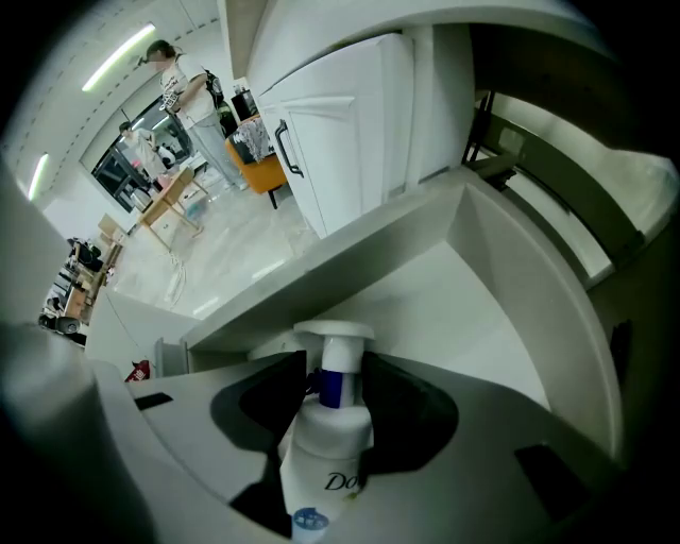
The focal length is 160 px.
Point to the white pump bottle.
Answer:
[324,457]

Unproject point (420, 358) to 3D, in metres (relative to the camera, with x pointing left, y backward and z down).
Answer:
(-0.053, -0.090, 0.055)

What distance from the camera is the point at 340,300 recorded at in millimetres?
117

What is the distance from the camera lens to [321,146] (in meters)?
0.152

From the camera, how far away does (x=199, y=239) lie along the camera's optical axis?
3.735ft

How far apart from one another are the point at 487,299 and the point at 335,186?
192 millimetres

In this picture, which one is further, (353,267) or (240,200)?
(240,200)

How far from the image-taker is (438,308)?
9.8cm

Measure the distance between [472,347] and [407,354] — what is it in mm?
46

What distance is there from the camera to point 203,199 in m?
1.558

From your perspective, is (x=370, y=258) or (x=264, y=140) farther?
(x=264, y=140)

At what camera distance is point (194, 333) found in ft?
0.278

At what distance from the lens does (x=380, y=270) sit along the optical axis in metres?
0.108

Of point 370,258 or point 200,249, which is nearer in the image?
point 370,258

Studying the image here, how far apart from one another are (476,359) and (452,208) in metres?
0.101

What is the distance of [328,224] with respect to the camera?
34.6 centimetres

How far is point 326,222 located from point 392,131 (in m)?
0.298

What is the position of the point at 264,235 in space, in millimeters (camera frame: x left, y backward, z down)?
(471, -962, -245)
